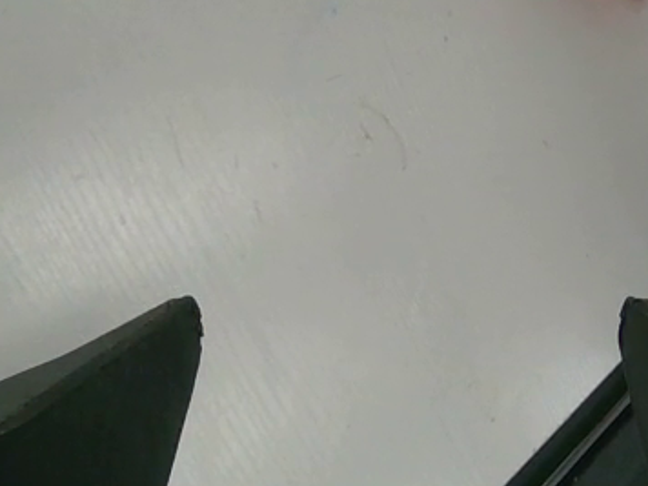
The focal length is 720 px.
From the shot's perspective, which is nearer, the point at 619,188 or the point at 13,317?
the point at 13,317

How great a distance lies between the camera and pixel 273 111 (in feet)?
1.21

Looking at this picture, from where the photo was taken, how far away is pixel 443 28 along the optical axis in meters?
0.42

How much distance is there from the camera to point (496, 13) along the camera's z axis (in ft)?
1.46

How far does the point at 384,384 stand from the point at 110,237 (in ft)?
0.54

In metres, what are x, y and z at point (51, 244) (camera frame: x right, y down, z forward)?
(-0.114, 0.001, 0.318)

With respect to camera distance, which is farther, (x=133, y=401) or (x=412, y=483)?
(x=412, y=483)

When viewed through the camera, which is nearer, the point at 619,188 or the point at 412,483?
the point at 412,483

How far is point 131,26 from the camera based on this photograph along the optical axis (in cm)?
33.7

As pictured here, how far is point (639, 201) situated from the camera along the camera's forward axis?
50.8cm

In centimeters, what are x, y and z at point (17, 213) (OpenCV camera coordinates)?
(-12.6, -1.2, 31.2)

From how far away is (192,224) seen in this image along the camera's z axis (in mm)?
347

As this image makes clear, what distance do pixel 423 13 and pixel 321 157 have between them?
114 millimetres

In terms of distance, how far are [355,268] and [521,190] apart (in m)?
0.13

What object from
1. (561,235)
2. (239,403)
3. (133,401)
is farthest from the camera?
(561,235)

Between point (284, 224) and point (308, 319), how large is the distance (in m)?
0.05

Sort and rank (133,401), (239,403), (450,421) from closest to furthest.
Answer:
(133,401) → (239,403) → (450,421)

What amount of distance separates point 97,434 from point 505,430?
0.37m

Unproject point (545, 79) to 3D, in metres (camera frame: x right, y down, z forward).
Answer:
(0.149, -0.110, 0.464)

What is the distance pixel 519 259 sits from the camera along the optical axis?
44.7 centimetres

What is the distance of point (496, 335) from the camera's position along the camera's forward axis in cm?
43.6

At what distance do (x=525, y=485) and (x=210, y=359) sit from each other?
0.23 metres

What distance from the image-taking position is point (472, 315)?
0.43 meters
